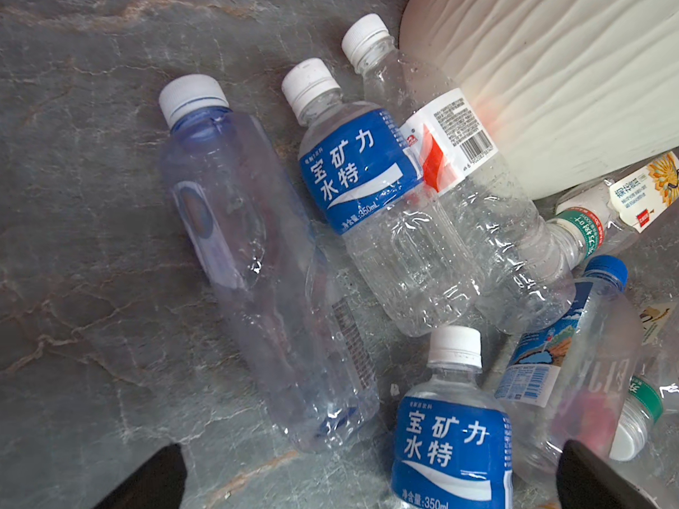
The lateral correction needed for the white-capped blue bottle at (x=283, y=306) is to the left.
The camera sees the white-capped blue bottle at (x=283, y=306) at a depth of 173mm.
